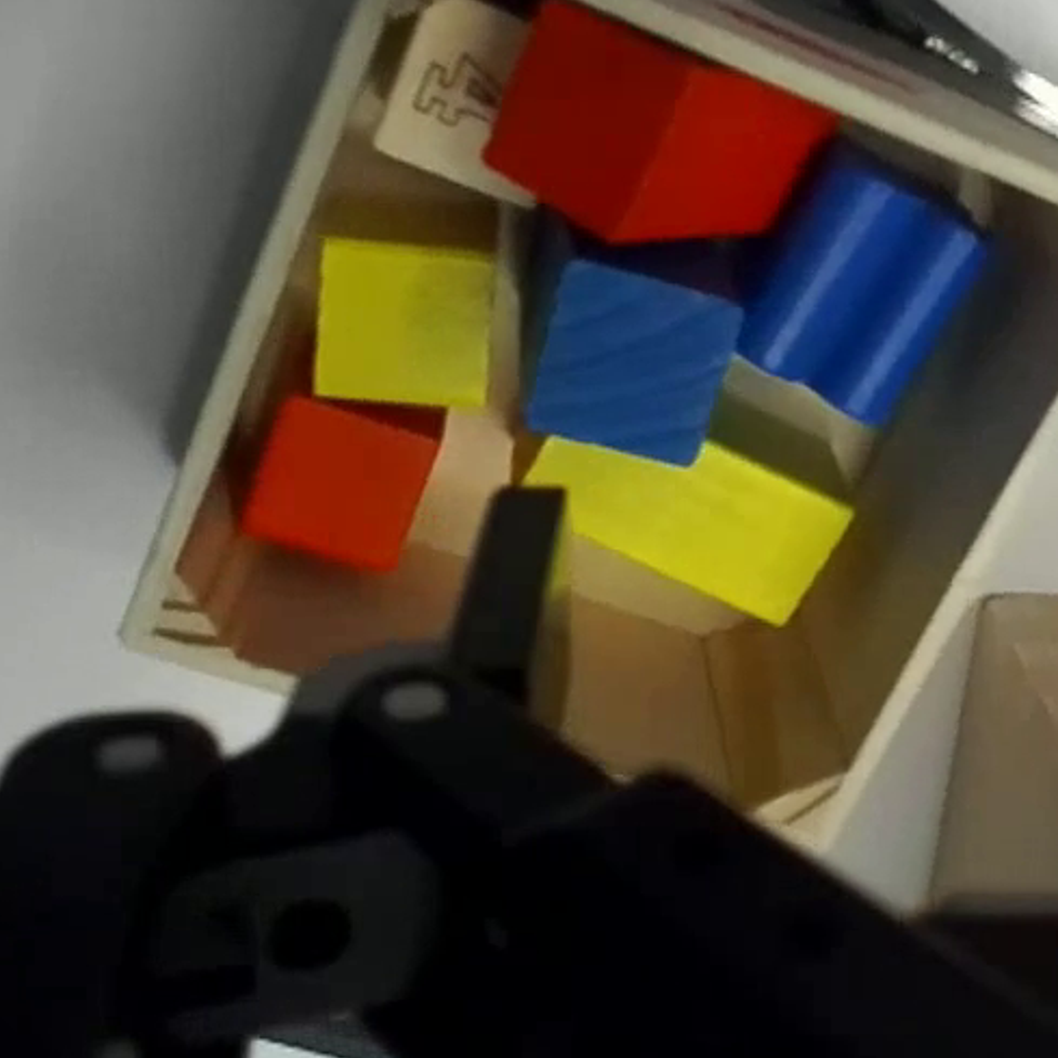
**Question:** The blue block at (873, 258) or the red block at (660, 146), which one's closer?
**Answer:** the red block

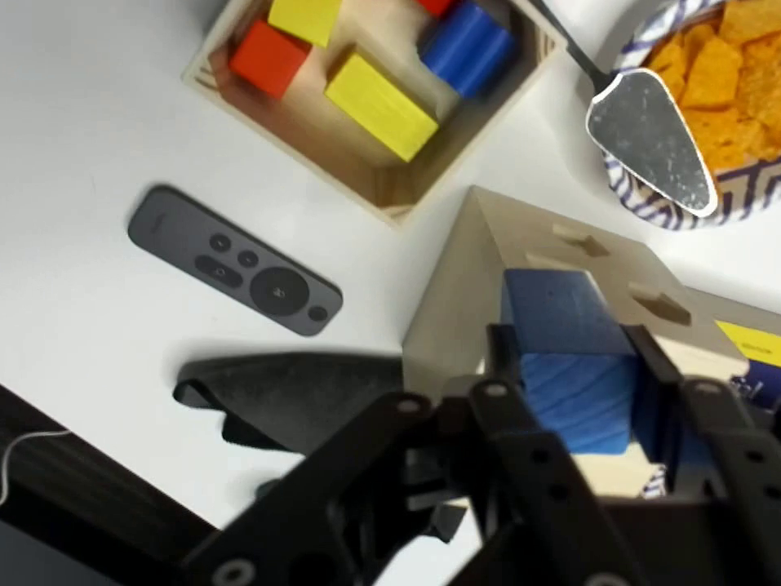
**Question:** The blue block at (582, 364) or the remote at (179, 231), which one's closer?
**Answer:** the blue block

